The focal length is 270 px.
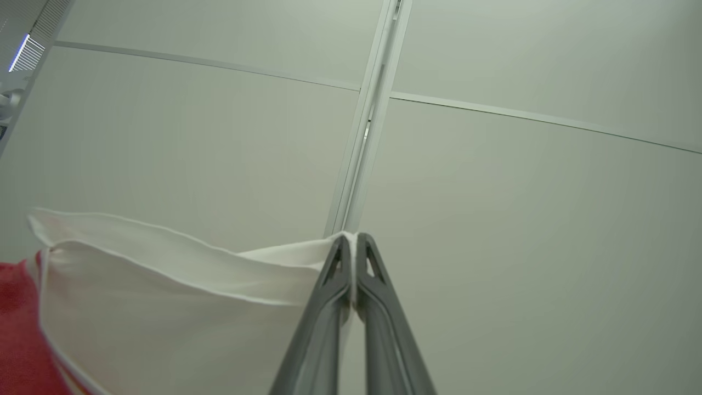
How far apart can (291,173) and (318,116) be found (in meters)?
0.154

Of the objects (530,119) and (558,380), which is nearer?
(558,380)

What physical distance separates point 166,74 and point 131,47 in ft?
0.492

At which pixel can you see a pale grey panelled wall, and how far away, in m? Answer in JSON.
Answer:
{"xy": [521, 208], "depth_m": 0.564}

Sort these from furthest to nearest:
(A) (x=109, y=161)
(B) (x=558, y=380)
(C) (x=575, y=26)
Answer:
(A) (x=109, y=161) > (C) (x=575, y=26) > (B) (x=558, y=380)

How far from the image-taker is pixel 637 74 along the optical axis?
23.05 inches

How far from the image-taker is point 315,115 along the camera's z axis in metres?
0.657

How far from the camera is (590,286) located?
527 mm

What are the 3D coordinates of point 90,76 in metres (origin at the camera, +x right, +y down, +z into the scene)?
(-0.755, -0.409, 0.749)

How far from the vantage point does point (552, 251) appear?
54.5cm

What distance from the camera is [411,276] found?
1.844 feet

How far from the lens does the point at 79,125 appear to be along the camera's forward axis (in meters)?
0.721

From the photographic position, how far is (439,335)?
540 millimetres

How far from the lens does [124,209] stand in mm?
664

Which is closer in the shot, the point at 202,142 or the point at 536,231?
the point at 536,231

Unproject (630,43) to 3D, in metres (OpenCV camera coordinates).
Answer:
(0.663, -0.412, 0.597)

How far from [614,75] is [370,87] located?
1.841 feet

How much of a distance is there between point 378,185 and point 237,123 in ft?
1.276
